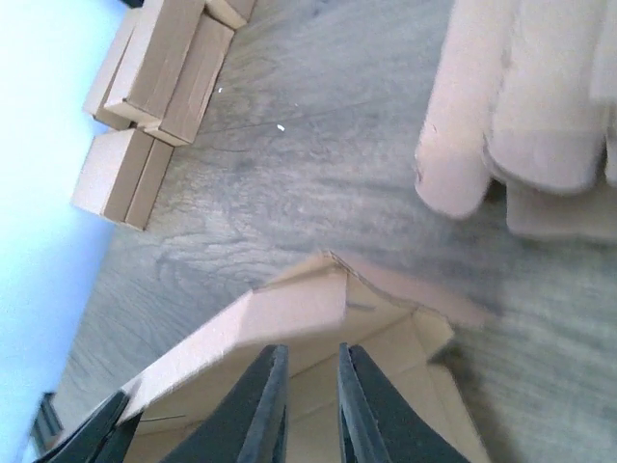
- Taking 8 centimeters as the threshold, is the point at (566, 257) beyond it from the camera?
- Yes.
